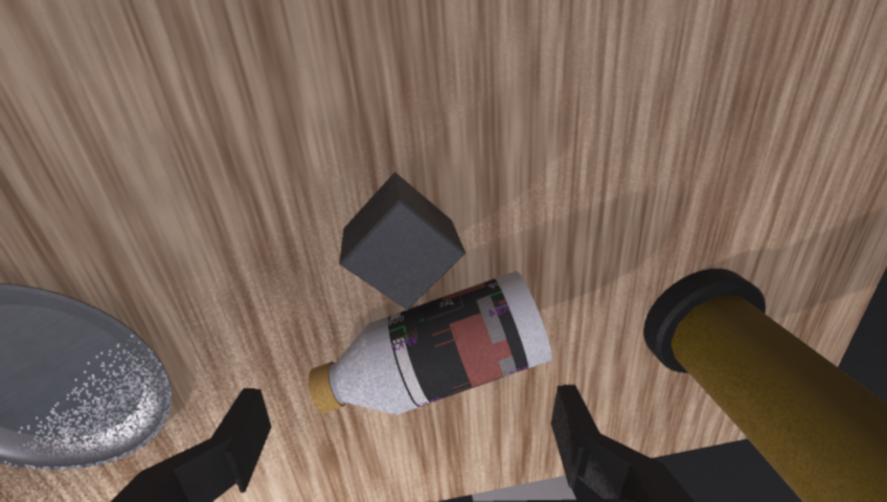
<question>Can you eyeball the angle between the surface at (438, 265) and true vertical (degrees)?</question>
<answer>90°</answer>
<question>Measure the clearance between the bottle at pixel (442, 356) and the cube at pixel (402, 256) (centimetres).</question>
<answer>1.7 centimeters</answer>
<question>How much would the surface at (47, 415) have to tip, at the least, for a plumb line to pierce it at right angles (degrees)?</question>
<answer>0°</answer>
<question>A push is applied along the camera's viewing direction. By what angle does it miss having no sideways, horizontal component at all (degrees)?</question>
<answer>29°</answer>
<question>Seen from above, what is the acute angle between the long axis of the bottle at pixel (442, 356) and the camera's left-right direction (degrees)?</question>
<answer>18°</answer>
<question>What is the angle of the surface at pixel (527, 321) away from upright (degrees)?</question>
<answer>54°</answer>
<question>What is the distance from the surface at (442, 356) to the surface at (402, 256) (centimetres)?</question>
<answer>6.7 centimeters</answer>
